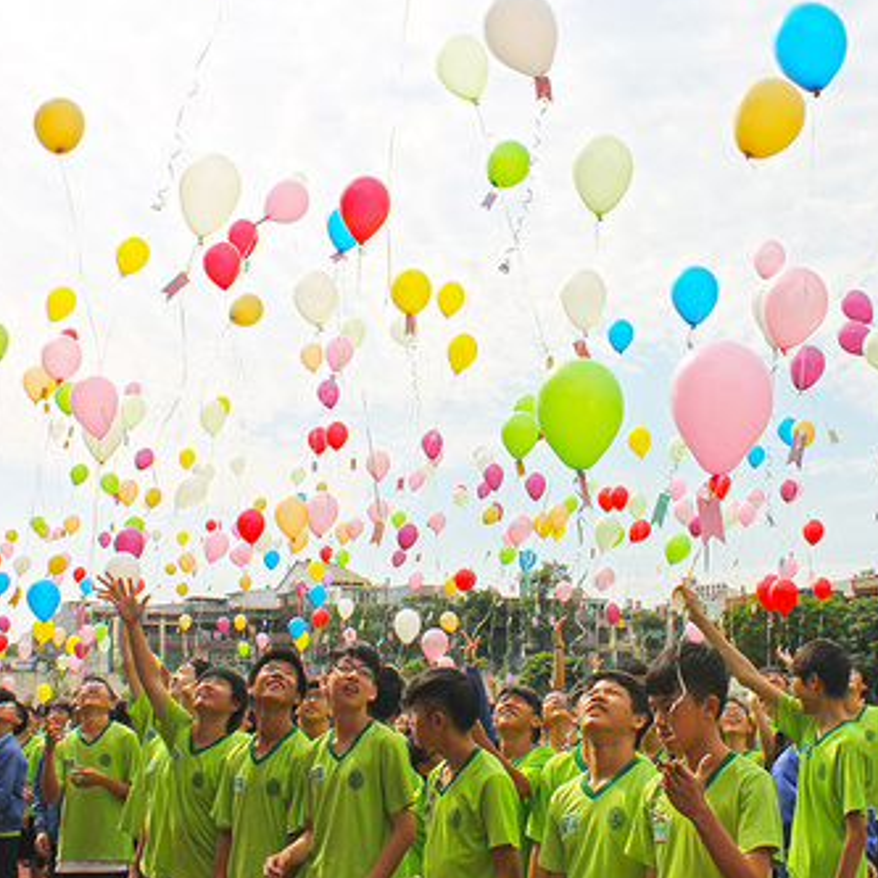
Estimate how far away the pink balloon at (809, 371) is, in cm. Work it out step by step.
Edges: (806, 344), (806, 391)
Physical size ≈ 34.9 cm
Apparent size = 391 − 344 = 47 px
Focal length ≈ 1110 px
Depth = focal length × physical size ÷ apparent size = 1110 × 34.9 ÷ 47 = 824.2 cm
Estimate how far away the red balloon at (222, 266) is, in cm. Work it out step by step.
Edges: (224, 241), (224, 290)
Physical size ≈ 34.5 cm
Apparent size = 290 − 241 = 49 px
Depth = focal length × physical size ÷ apparent size = 1110 × 34.5 ÷ 49 = 781.5 cm
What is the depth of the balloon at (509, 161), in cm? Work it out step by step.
Edges: (508, 140), (508, 189)
Physical size ≈ 34.4 cm
Apparent size = 189 − 140 = 49 px
Depth = focal length × physical size ÷ apparent size = 1110 × 34.4 ÷ 49 = 779.3 cm
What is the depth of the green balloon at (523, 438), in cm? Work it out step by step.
Edges: (520, 411), (520, 460)
Physical size ≈ 38.2 cm
Apparent size = 460 − 411 = 49 px
Depth = focal length × physical size ÷ apparent size = 1110 × 38.2 ÷ 49 = 865.3 cm
